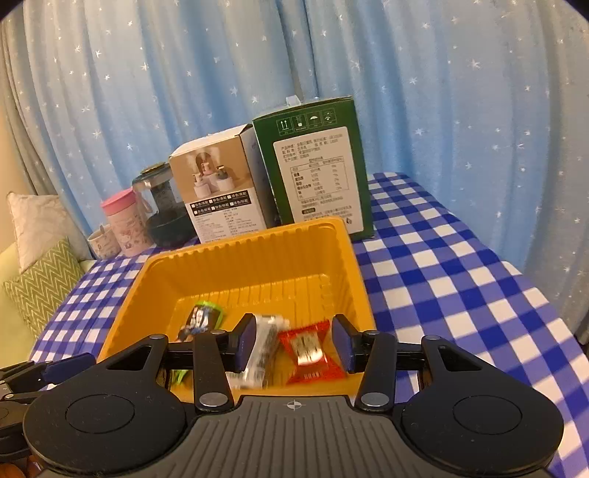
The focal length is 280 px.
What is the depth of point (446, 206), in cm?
66.0
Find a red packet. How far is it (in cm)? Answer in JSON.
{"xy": [303, 344], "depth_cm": 23.9}
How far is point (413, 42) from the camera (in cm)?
43.7
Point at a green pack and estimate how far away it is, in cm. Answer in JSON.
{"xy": [309, 143], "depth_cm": 31.8}
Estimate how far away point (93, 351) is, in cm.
31.8
